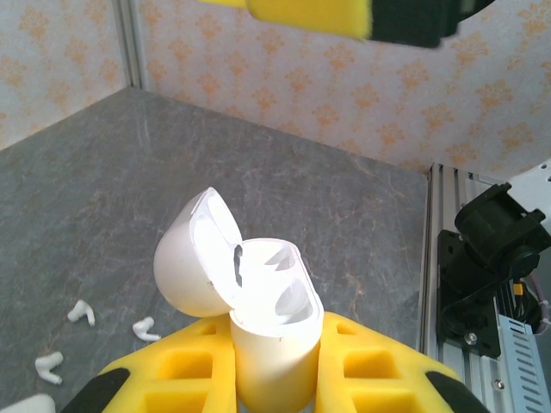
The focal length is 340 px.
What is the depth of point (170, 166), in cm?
59.1
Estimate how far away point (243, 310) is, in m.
0.07
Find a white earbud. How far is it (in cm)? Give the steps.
Location: (45, 363)
Endpoints: (47, 381), (49, 356)
Apparent size = √((49 − 47)² + (381 − 356)²) = 25 px
Actual size ≈ 2.3 cm
Distance from the camera = focal length × actual size ÷ apparent size = 340 × 2.3 ÷ 25 = 31.3 cm
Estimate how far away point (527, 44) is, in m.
0.53
